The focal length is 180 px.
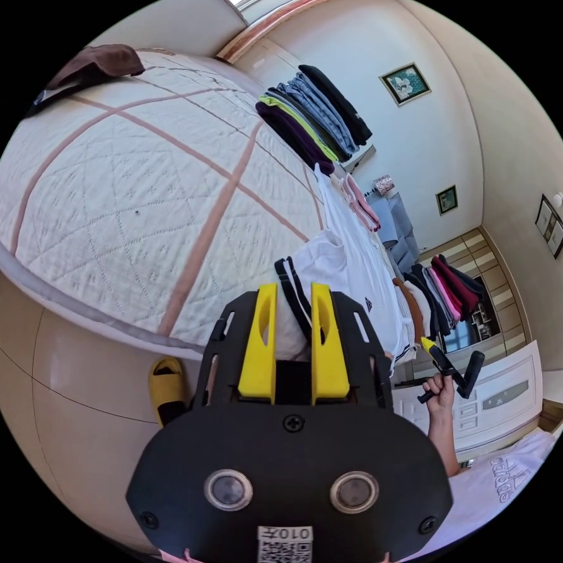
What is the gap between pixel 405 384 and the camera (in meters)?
2.41

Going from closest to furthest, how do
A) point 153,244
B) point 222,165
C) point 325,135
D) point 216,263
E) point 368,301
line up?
point 153,244 < point 216,263 < point 222,165 < point 368,301 < point 325,135

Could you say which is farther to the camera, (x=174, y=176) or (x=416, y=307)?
(x=416, y=307)

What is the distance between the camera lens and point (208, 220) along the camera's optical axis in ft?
0.54

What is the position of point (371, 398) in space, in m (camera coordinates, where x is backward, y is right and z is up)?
(-0.054, 0.035, -0.045)

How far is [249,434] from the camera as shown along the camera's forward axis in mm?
41

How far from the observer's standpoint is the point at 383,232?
2163 mm

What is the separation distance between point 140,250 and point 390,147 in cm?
312.9

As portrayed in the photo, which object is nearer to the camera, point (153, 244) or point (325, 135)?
point (153, 244)

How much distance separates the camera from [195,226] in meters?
0.15

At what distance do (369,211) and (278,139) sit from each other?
648mm

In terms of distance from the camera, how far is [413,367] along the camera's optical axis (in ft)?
10.24

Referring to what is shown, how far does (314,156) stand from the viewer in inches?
23.67

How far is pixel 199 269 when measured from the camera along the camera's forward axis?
0.505ft

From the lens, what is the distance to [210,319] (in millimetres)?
171

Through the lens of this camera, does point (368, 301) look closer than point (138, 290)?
No

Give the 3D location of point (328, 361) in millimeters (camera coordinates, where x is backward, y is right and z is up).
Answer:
(-70, 20, -35)

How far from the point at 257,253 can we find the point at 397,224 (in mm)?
3346

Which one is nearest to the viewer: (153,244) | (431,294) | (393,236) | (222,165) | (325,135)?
(153,244)

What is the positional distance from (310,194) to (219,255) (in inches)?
13.50

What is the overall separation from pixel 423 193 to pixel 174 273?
3803 mm

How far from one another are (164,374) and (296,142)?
0.98m

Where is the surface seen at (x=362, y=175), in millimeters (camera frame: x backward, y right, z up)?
(-2312, 1260, 1670)
